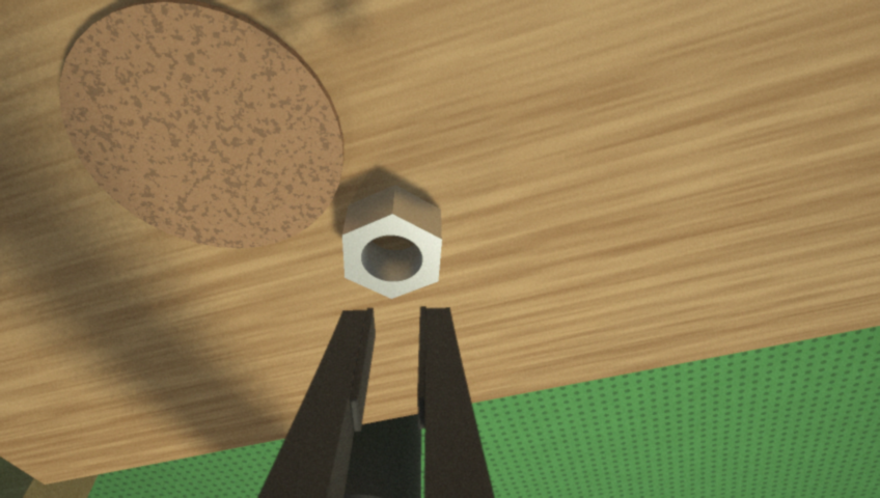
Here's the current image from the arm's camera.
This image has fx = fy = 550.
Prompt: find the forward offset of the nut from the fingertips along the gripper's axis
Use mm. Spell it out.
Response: ninety-four millimetres

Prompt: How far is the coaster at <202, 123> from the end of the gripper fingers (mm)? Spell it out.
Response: one hundred sixteen millimetres

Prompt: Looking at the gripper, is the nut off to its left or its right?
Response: left

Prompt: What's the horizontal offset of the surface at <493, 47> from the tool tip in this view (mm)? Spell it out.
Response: right: thirty millimetres

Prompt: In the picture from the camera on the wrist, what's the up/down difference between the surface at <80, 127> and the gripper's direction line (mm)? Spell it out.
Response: up: twenty-nine millimetres

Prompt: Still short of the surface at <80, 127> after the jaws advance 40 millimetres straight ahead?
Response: yes

